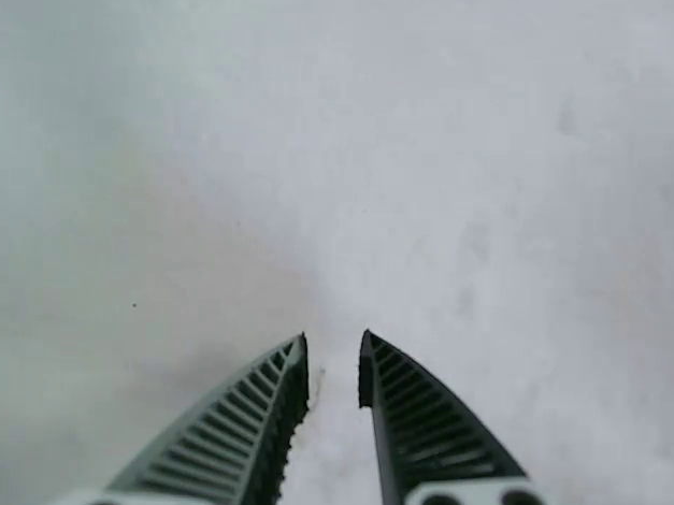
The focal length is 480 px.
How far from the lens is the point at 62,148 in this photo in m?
0.169

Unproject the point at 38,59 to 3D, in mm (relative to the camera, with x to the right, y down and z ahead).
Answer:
(-107, -69, 174)

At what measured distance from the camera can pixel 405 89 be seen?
179mm

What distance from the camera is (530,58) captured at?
0.183 m

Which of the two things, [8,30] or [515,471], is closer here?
[515,471]

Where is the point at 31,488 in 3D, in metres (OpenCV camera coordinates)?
(-0.093, 0.072, 0.146)

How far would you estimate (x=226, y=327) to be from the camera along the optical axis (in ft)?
0.527

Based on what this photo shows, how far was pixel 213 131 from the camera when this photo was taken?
17.3cm

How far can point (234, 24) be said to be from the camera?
0.592 ft

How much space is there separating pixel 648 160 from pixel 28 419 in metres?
0.227

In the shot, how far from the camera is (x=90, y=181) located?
167 mm

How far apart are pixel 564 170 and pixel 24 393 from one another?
0.196 meters

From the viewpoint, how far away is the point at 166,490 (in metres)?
0.080

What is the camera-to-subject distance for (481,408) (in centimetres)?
16.1

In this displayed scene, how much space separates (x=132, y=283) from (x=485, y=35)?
6.10 inches

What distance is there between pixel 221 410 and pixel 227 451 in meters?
0.012

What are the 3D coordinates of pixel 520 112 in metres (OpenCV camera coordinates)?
(0.068, -0.052, 0.180)

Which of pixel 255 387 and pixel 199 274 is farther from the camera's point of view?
pixel 199 274

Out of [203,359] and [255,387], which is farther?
[203,359]

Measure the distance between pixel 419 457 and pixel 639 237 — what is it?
0.439ft

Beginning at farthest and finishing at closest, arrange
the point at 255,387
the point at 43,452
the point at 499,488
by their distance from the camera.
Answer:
the point at 43,452 → the point at 255,387 → the point at 499,488

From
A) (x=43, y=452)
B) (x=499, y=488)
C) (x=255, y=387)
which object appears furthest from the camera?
(x=43, y=452)
